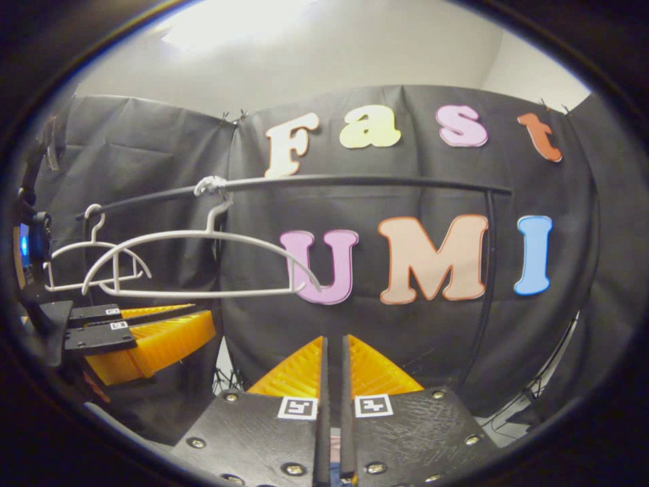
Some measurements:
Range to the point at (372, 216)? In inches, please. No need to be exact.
Roughly 27 inches
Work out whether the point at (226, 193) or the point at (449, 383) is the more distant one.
The point at (449, 383)
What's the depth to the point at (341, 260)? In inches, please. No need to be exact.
Roughly 28 inches
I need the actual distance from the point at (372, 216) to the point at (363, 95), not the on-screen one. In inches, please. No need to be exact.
Roughly 26 inches
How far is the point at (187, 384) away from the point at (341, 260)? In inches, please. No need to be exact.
Roughly 37 inches
